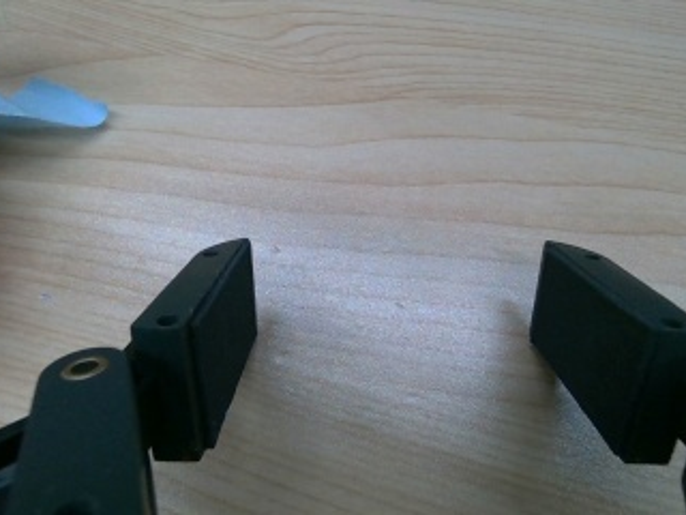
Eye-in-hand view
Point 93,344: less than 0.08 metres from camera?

no

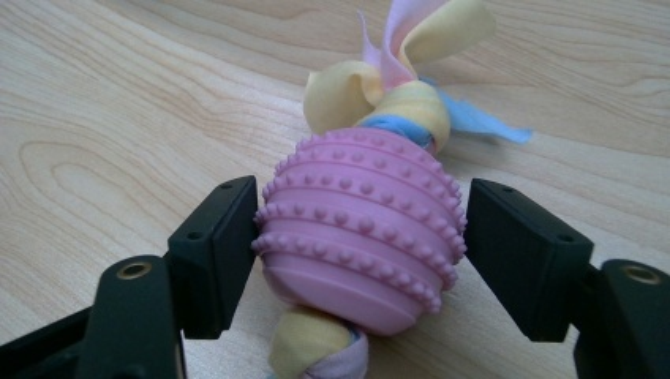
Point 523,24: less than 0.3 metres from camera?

yes

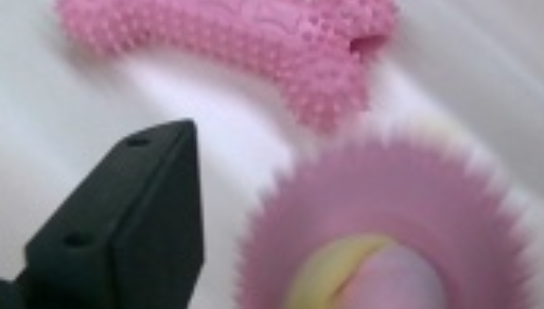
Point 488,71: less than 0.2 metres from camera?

no

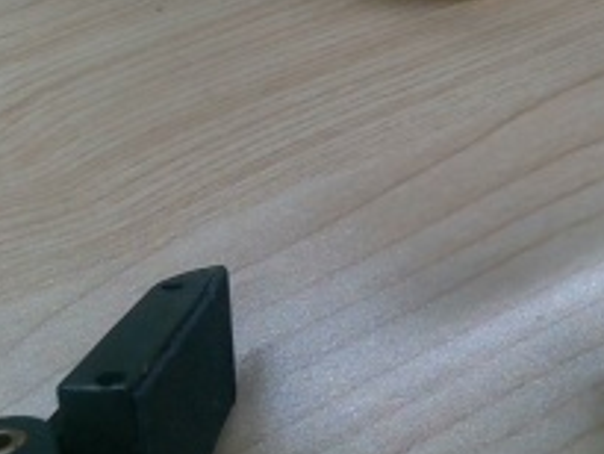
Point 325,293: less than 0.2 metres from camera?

yes

